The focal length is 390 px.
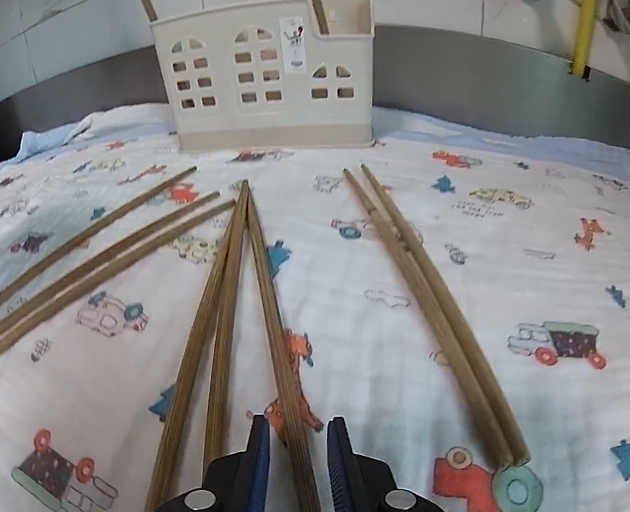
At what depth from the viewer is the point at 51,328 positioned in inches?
7.02

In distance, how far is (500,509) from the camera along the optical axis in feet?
0.33

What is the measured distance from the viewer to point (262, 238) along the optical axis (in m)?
0.22

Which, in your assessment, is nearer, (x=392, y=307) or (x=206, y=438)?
(x=206, y=438)

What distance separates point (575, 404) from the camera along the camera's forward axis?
0.424 ft

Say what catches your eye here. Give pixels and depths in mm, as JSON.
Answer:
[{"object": "cream utensil holder", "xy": [271, 76], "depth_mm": 308}, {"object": "patterned cloth", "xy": [577, 282], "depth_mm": 192}]

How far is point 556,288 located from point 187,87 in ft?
1.09

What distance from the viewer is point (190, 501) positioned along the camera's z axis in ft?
0.21

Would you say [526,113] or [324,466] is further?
[526,113]

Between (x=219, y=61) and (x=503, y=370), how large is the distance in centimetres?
31.4

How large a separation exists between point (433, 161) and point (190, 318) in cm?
24.4

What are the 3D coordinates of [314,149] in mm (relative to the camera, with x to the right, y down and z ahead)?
(0, -97, 339)

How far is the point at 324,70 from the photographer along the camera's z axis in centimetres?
30.3

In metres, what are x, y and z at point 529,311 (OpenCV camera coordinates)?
(0.110, 0.024, 0.174)

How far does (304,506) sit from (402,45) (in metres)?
0.44

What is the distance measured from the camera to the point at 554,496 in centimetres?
9.9

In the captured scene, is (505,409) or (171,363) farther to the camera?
(171,363)

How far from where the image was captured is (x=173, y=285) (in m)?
0.20
